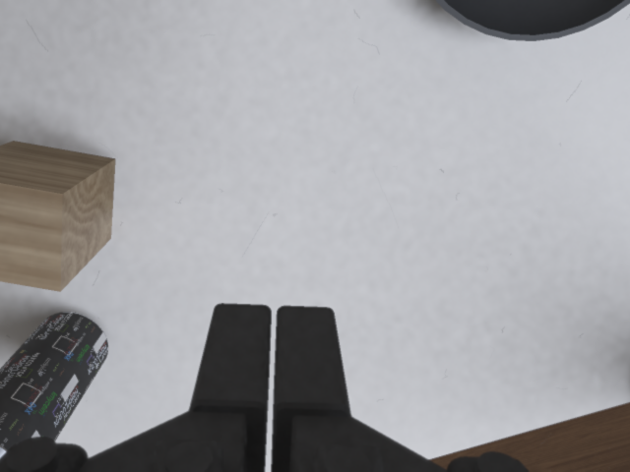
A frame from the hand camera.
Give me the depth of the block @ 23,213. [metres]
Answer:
roughly 0.269 m
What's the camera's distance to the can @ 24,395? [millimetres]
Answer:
roughly 293 mm
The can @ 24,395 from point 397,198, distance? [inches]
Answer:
roughly 10.0 in
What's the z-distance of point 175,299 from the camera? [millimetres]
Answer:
roughly 378 mm
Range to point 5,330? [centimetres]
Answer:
roughly 38.6 cm
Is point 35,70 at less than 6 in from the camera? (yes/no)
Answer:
no
